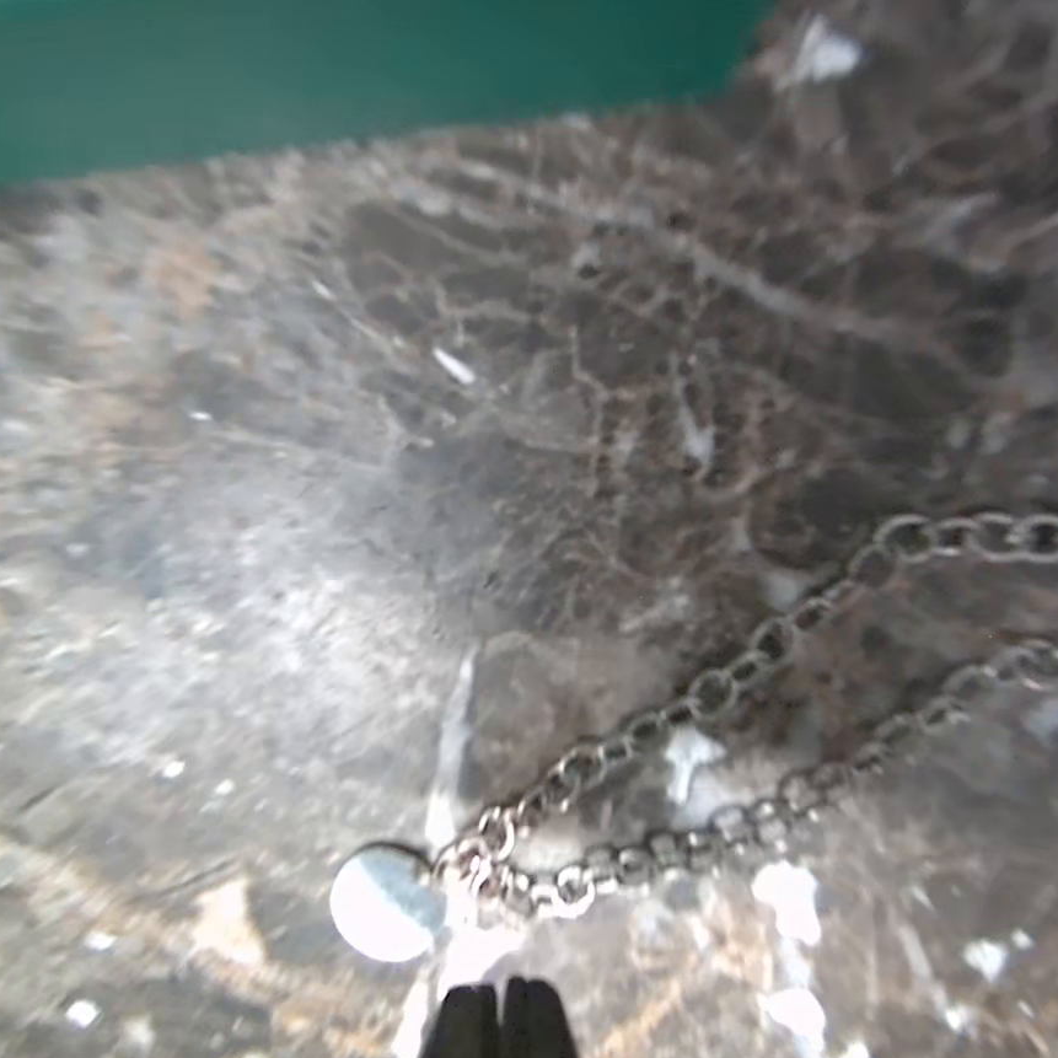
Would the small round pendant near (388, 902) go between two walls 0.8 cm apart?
no
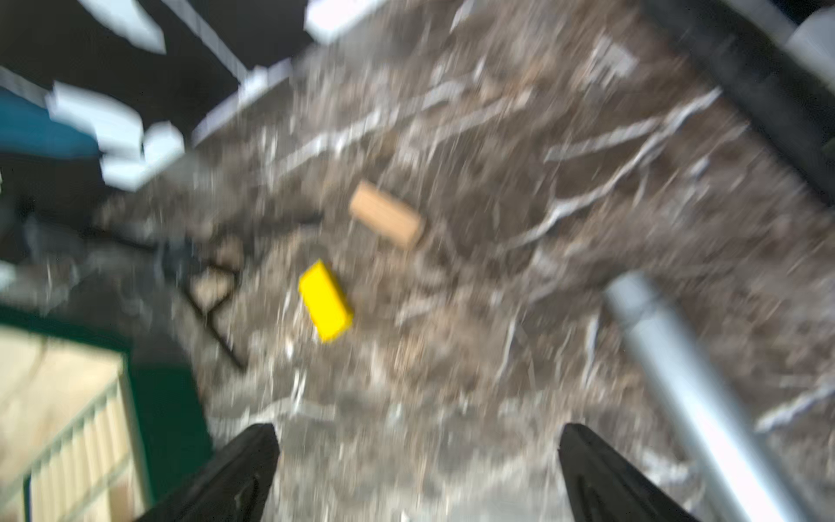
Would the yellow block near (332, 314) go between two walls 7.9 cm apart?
yes
